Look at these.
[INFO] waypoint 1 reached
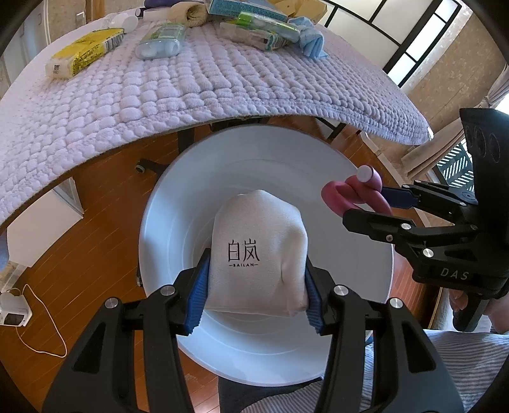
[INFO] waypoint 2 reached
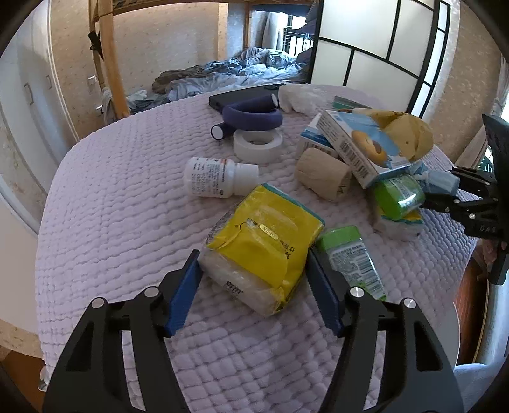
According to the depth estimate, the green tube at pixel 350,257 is 11 cm from the camera.
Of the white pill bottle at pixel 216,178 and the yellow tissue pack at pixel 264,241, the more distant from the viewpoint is the white pill bottle.
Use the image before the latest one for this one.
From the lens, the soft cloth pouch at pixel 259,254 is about 9 cm away.
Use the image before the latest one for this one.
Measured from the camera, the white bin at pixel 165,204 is 16 cm away.
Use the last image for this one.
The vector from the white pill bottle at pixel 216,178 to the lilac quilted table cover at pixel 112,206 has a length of 11 cm.
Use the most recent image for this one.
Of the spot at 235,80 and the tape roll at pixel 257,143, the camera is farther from the spot at 235,80.
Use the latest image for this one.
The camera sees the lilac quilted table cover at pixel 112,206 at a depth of 15 cm.
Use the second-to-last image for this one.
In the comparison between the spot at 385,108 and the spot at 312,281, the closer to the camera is the spot at 312,281.
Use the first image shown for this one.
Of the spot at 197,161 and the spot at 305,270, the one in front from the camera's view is the spot at 305,270.
